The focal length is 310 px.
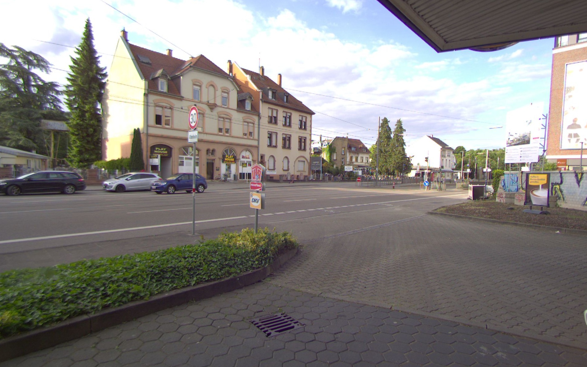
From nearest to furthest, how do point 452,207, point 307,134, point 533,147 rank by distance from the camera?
1. point 452,207
2. point 533,147
3. point 307,134

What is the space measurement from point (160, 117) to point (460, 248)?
33.9m

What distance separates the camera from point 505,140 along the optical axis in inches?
750

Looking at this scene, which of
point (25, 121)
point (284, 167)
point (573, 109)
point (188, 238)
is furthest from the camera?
point (25, 121)

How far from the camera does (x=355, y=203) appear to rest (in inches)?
686

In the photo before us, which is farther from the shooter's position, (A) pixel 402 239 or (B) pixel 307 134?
(B) pixel 307 134

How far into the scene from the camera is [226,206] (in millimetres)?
14365

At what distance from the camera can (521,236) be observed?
8030 millimetres

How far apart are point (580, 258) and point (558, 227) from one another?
3.72 m

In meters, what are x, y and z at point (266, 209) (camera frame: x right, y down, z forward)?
(-1.22, 1.14, 14.13)

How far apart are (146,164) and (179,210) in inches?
907

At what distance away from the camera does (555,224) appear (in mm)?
8824

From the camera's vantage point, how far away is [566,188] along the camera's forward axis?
1546 cm

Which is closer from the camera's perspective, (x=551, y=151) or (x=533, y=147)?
(x=533, y=147)

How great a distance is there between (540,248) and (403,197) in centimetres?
1648

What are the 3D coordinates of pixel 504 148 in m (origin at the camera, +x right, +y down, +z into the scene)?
(12.98, -2.06, 19.04)

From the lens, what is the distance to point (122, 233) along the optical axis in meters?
8.67

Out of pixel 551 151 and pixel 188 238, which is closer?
pixel 188 238

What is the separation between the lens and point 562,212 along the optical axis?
1177 cm

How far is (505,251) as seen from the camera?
252 inches

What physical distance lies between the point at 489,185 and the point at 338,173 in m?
32.8

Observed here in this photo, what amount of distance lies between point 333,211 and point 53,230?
9925 mm

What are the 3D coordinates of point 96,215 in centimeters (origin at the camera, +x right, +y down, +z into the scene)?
(-700, 108, 1116)
